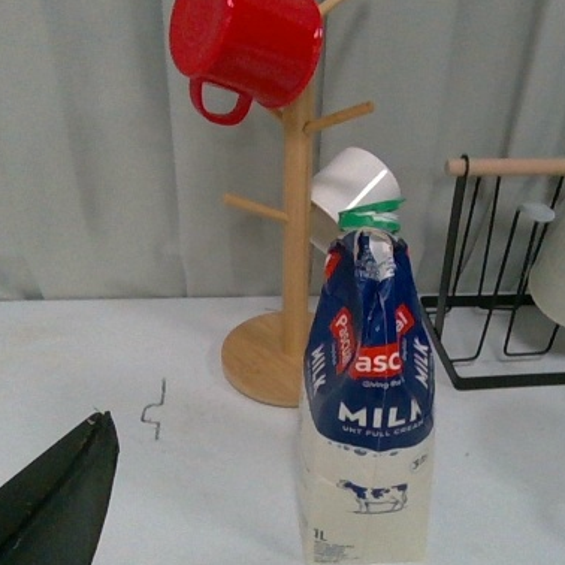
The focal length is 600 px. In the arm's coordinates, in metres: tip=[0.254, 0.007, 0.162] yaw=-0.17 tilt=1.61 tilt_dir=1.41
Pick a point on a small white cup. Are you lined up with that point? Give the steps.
Small white cup: at (357, 178)
Spot straight below the gripper: below the image
Gap right in the image ~ 0.041 m
Gap up in the image ~ 0.373 m
Image right, in the arm's axes = (cos(yaw), sin(yaw)) = (cos(-0.17), sin(-0.17)) = (0.986, -0.169)
Image up, in the arm's axes = (-sin(yaw), cos(yaw)) = (0.169, 0.986)
Move = gap right * image right + gap up * image up = 0.041 * (0.986, -0.169) + 0.373 * (0.169, 0.986) = (0.103, 0.361) m
Goal = tip + move = (0.254, 0.007) + (0.103, 0.361) = (0.357, 0.368) m
Length of the move = sqrt(0.103**2 + 0.361**2) = 0.375 m
Lined up (within 0.02 m)? 0.375 >= 0.02, so no
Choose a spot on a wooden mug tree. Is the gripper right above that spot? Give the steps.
Wooden mug tree: at (263, 347)
Spot straight below the gripper: below the image
Gap right in the image ~ -0.030 m
Gap up in the image ~ 0.362 m
Image right, in the arm's axes = (cos(yaw), sin(yaw)) = (cos(-0.17), sin(-0.17)) = (0.986, -0.169)
Image up, in the arm's axes = (-sin(yaw), cos(yaw)) = (0.169, 0.986)
Move = gap right * image right + gap up * image up = -0.030 * (0.986, -0.169) + 0.362 * (0.169, 0.986) = (0.032, 0.362) m
Goal = tip + move = (0.254, 0.007) + (0.032, 0.362) = (0.286, 0.369) m
Length of the move = sqrt(0.032**2 + 0.362**2) = 0.363 m
Lined up (within 0.02 m)? 0.363 >= 0.02, so no
